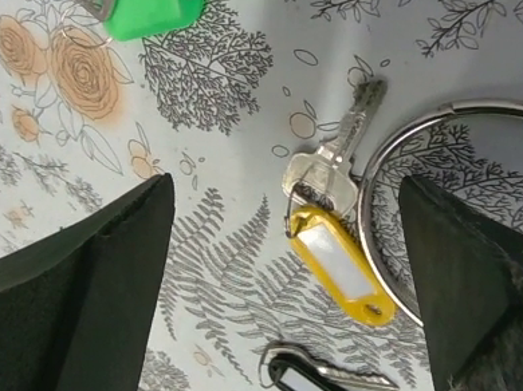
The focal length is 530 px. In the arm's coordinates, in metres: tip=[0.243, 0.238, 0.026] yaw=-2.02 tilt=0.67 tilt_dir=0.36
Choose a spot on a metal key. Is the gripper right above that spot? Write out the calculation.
Metal key: at (317, 177)
Where the gripper would land: (319, 156)
Offset right in the image ≈ -0.001 m
Offset up in the image ≈ -0.008 m
Image right, in the arm's axes = (cos(yaw), sin(yaw)) = (cos(-2.02), sin(-2.02)) = (-0.434, -0.901)
Image up, in the arm's axes = (-sin(yaw), cos(yaw)) = (0.901, -0.434)
Move = offset right × image right + offset up × image up = -0.001 × (-0.434, -0.901) + (-0.008) × (0.901, -0.434) = (-0.007, 0.004) m
Target = tip + move = (0.243, 0.238) + (-0.007, 0.004) = (0.236, 0.242) m
Length of the move = √((-0.007)² + 0.004²) = 0.008 m
Lined up (within 0.02 m)? 0.008 < 0.02, so yes
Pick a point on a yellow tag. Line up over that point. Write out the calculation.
Yellow tag: at (334, 257)
Where the gripper would land: (319, 156)
Offset right in the image ≈ 0.007 m
Offset up in the image ≈ -0.035 m
Image right, in the arm's axes = (cos(yaw), sin(yaw)) = (cos(-2.02), sin(-2.02)) = (-0.434, -0.901)
Image up, in the arm's axes = (-sin(yaw), cos(yaw)) = (0.901, -0.434)
Move = offset right × image right + offset up × image up = 0.007 × (-0.434, -0.901) + (-0.035) × (0.901, -0.434) = (-0.035, 0.009) m
Target = tip + move = (0.243, 0.238) + (-0.035, 0.009) = (0.208, 0.247) m
Length of the move = √((-0.035)² + 0.009²) = 0.036 m
Already lined up (within 0.02 m)? 0.036 ≥ 0.02, so no
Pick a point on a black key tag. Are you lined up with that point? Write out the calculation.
Black key tag: at (295, 378)
Where the gripper would land: (319, 156)
Offset right in the image ≈ -0.008 m
Offset up in the image ≈ -0.101 m
Image right, in the arm's axes = (cos(yaw), sin(yaw)) = (cos(-2.02), sin(-2.02)) = (-0.434, -0.901)
Image up, in the arm's axes = (-sin(yaw), cos(yaw)) = (0.901, -0.434)
Move = offset right × image right + offset up × image up = -0.008 × (-0.434, -0.901) + (-0.101) × (0.901, -0.434) = (-0.088, 0.051) m
Target = tip + move = (0.243, 0.238) + (-0.088, 0.051) = (0.155, 0.289) m
Length of the move = √((-0.088)² + 0.051²) = 0.102 m
Lined up (within 0.02 m)? 0.102 ≥ 0.02, so no
